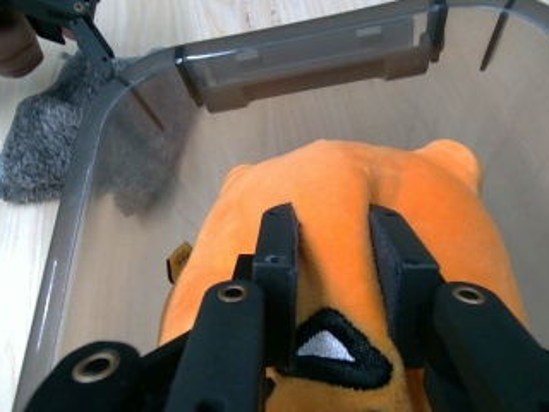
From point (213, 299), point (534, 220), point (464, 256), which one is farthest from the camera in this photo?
point (534, 220)

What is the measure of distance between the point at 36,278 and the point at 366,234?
252mm

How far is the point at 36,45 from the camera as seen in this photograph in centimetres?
27.1

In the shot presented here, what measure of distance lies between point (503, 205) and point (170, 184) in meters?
0.22

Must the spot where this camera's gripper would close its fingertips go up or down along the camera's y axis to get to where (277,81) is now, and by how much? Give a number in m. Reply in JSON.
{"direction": "up", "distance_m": 0.054}

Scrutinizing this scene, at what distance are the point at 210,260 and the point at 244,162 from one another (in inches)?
6.51

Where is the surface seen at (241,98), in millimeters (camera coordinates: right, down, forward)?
(-13, -42, 147)

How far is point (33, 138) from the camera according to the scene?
26.4 centimetres

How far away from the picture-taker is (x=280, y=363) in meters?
0.08

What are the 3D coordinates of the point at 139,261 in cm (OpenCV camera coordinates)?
(-8.9, 3.7, 25.0)

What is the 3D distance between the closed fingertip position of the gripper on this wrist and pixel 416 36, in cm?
8.0

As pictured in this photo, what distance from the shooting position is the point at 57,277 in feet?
0.34

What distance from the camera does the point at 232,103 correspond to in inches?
5.92

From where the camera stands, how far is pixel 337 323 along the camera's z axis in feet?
0.26

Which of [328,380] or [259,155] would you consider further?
[259,155]

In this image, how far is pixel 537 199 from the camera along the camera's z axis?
214mm

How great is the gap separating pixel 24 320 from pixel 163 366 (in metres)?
0.23

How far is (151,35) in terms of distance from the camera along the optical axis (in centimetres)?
35.3

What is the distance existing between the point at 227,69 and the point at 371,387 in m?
0.11

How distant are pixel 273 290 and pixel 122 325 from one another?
0.633ft

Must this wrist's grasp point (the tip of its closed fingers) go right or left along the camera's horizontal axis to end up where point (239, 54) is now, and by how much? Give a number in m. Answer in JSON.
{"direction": "left", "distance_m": 0.026}

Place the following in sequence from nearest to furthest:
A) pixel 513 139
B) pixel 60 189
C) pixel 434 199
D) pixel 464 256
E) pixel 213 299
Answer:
1. pixel 213 299
2. pixel 464 256
3. pixel 434 199
4. pixel 513 139
5. pixel 60 189

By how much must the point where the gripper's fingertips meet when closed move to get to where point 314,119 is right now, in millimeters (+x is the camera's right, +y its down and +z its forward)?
(16, -70, 162)

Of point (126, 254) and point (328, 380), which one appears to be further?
point (126, 254)

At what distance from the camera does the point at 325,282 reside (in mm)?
87

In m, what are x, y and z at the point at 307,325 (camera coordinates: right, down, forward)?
(0.007, 0.026, 0.082)

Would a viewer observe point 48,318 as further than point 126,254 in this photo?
No
